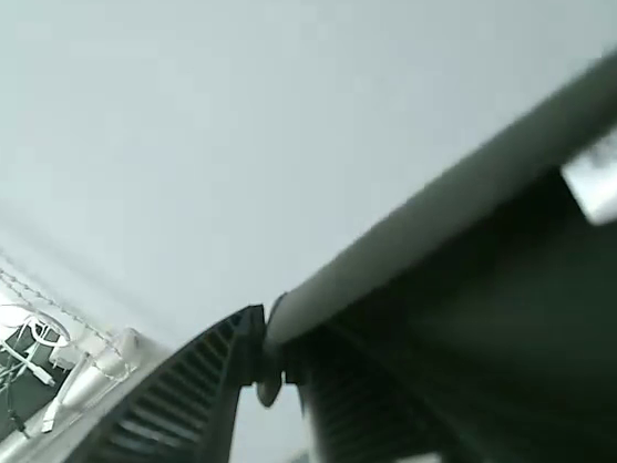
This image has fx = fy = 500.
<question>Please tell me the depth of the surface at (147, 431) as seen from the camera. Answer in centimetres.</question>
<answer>8.7 cm</answer>
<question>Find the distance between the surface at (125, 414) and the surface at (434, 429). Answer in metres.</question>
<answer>0.055 m</answer>
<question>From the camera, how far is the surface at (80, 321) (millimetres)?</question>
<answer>427 mm</answer>
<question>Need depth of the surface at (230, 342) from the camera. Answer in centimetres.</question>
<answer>11.7 cm</answer>
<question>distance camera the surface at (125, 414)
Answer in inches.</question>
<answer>3.5 in</answer>
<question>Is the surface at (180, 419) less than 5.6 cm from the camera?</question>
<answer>Nope</answer>
